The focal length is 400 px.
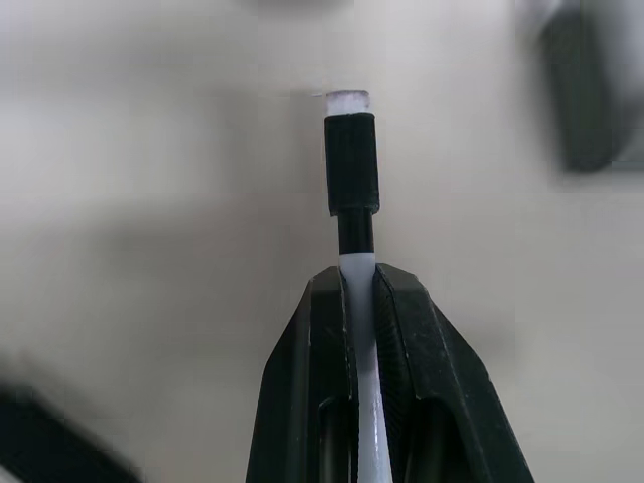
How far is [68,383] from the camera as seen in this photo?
10.9cm

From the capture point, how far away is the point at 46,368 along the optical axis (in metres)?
0.109

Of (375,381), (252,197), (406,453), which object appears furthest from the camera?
(252,197)

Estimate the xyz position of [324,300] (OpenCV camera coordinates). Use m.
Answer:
(0.000, 0.011, 0.076)

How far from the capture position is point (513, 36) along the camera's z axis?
138 mm

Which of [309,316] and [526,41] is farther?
[526,41]

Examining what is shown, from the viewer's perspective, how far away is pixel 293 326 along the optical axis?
0.071 m

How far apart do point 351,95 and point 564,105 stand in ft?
0.271

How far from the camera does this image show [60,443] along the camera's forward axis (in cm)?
10.6

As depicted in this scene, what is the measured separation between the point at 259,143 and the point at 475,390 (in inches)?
3.56

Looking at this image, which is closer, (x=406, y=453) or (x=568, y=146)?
(x=406, y=453)

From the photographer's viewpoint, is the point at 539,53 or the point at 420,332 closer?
the point at 420,332

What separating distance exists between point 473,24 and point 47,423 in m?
0.182

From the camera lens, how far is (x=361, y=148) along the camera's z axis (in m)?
0.094

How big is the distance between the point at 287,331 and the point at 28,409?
0.289ft

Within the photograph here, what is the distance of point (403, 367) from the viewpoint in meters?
0.063

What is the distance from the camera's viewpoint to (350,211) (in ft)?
0.306

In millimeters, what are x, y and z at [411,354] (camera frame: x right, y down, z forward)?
(14, 18, 63)

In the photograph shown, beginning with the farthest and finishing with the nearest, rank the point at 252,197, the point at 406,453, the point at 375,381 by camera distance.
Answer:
the point at 252,197, the point at 375,381, the point at 406,453

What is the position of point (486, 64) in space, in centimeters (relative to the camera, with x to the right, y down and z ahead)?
(5.6, -6.1, 13.5)

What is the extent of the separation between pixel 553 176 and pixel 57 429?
0.164m

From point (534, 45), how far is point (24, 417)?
0.640ft

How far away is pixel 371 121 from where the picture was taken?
9.6cm
